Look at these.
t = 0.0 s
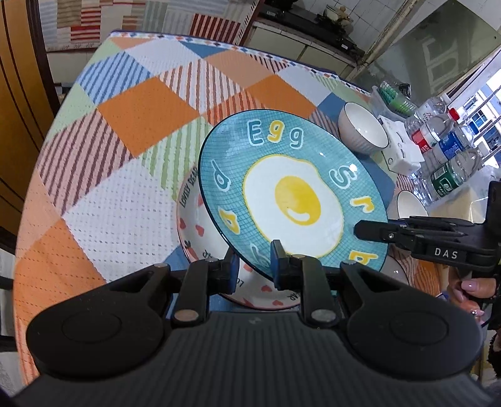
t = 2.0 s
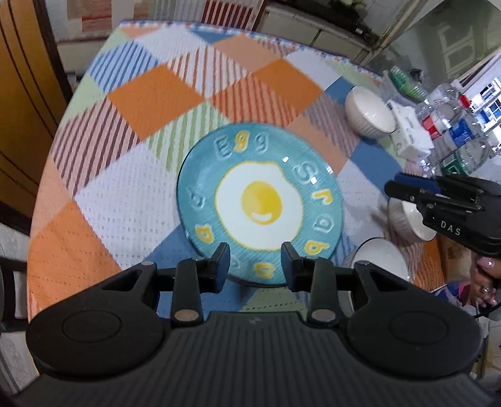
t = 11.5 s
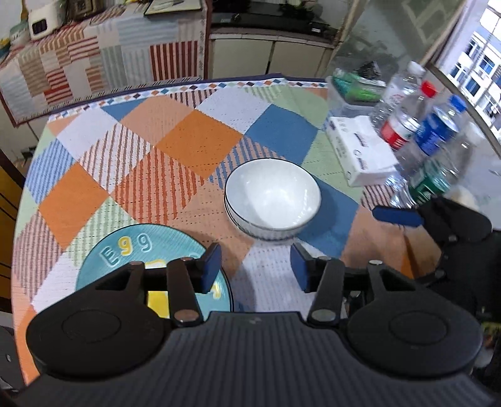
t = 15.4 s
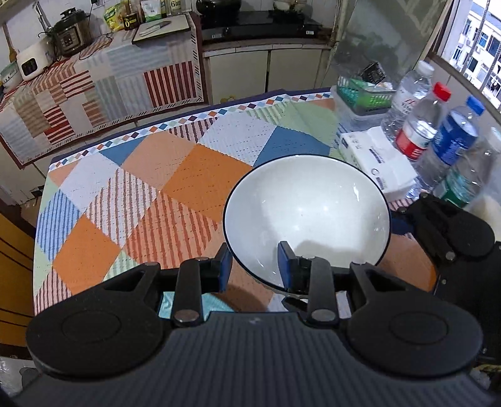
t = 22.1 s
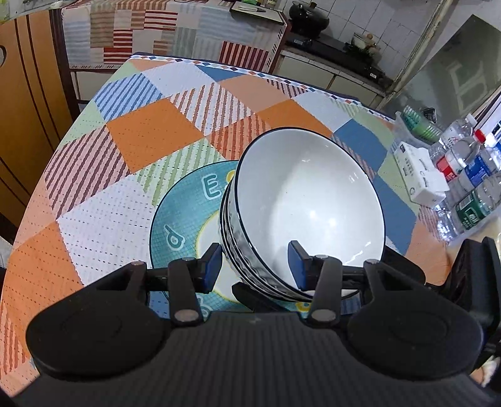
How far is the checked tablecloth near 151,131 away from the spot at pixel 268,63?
105.0 centimeters
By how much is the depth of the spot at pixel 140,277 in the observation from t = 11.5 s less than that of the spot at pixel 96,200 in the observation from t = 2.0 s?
16.3 centimeters
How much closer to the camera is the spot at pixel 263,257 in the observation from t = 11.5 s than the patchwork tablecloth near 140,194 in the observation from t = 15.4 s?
5.9 centimeters
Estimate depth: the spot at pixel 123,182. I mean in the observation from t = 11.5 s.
34.9 centimeters
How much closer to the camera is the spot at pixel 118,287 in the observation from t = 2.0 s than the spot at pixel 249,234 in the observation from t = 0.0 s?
10.1 centimeters
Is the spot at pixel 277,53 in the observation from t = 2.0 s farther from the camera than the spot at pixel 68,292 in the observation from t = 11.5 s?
Yep
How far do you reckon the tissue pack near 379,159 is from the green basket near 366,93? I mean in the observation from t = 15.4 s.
13.2 centimeters
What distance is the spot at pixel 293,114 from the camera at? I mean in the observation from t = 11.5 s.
48.0 centimeters
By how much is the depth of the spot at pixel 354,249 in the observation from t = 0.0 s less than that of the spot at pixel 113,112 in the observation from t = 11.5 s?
22.8 centimeters
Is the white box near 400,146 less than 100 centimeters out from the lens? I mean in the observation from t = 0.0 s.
Yep
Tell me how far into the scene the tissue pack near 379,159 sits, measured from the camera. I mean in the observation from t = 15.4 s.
35.4 centimeters
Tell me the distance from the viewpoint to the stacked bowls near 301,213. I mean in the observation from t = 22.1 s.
18.6 centimeters
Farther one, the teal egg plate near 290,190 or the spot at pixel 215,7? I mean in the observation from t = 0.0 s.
The spot at pixel 215,7
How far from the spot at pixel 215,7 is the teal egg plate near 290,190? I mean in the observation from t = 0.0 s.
116.0 centimeters
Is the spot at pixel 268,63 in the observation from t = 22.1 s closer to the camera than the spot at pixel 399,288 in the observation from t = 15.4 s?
Nope
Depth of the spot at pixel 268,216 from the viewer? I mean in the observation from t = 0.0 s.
19.2 centimeters
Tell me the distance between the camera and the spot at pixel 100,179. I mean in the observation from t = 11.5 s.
34.5 centimeters
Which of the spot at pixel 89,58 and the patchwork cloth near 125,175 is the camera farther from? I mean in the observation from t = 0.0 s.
The spot at pixel 89,58
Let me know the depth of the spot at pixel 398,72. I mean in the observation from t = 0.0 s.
169.3 centimeters
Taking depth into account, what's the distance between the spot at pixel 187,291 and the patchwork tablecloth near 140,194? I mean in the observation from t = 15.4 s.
35.4 centimeters
